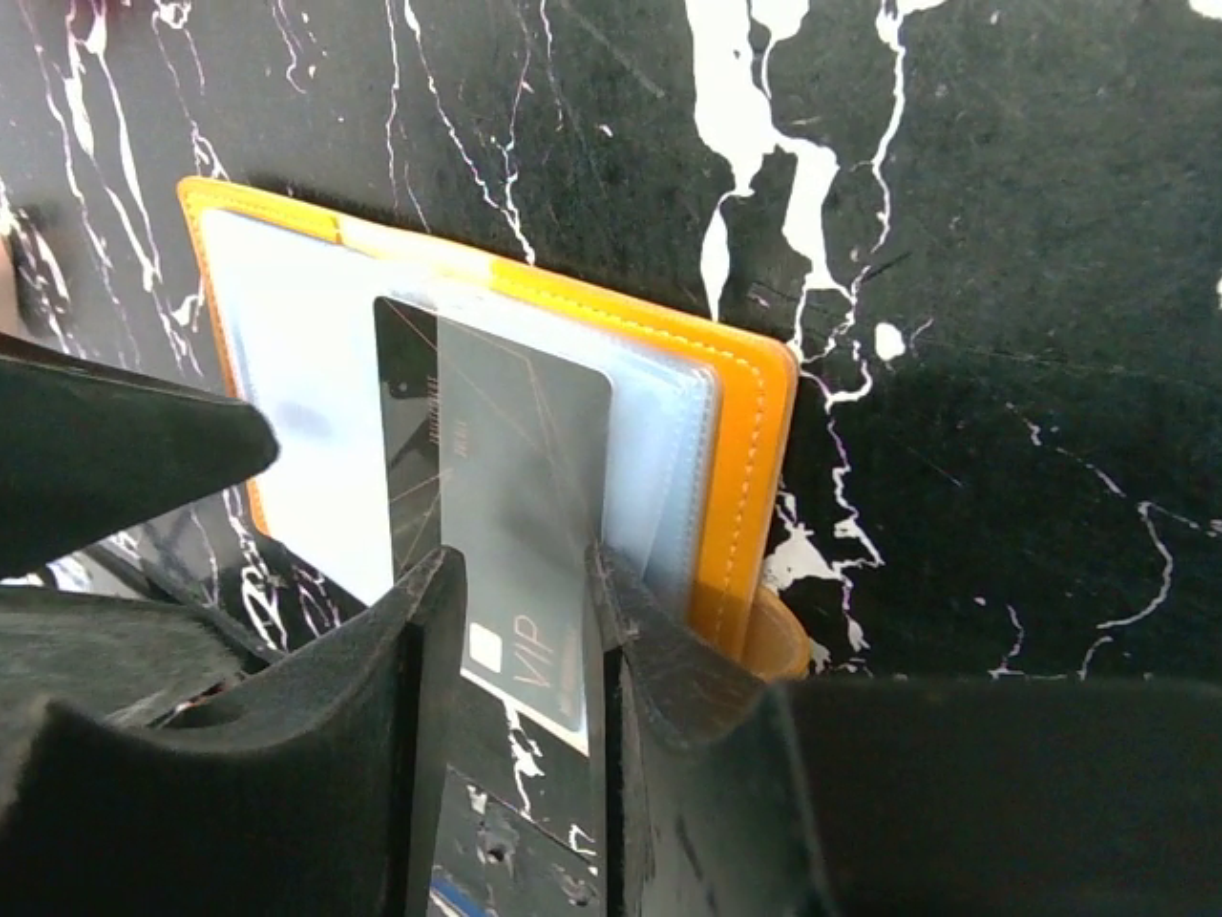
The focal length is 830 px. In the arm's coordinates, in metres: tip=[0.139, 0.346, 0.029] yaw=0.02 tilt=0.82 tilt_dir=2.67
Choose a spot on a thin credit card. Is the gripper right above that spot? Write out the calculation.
Thin credit card: pixel (497, 409)
Where the gripper would land: (555, 542)
Offset right in the image ≈ -0.014 m
Offset up in the image ≈ 0.023 m
Image right, in the arm's axes = (cos(yaw), sin(yaw)) = (cos(0.02), sin(0.02)) = (1.000, 0.020)
Image up, in the arm's axes = (-sin(yaw), cos(yaw)) = (-0.020, 1.000)
Move = offset right × image right + offset up × image up = -0.014 × (1.000, 0.020) + 0.023 × (-0.020, 1.000) = (-0.014, 0.023) m
Target = tip + move = (0.139, 0.346) + (-0.014, 0.023) = (0.125, 0.369) m
Length of the move = √((-0.014)² + 0.023²) = 0.027 m
Lined up (within 0.02 m)? 0.027 ≥ 0.02, so no
